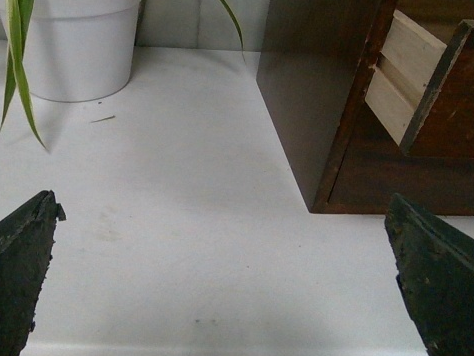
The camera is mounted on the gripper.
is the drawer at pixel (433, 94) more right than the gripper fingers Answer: Yes.
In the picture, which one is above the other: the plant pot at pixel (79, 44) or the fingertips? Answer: The plant pot at pixel (79, 44).
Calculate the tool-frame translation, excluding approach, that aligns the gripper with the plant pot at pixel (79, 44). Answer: Left: 119 millimetres, down: 66 millimetres.
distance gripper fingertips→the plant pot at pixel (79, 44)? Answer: 367 millimetres.
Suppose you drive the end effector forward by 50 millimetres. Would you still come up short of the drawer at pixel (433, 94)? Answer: Yes.
